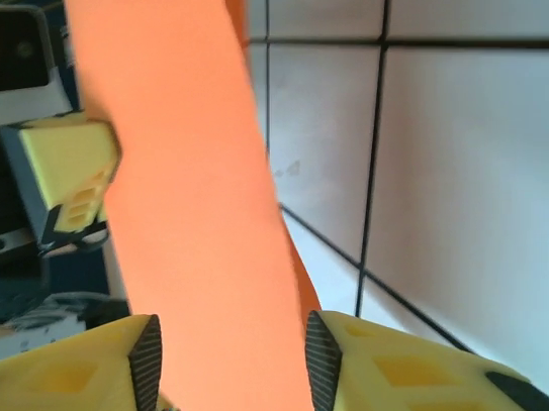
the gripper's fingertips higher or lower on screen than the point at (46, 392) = higher
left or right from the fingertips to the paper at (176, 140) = left
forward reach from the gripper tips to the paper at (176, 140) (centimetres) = 5.7
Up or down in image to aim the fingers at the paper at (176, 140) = up
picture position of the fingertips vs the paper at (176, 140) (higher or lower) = lower
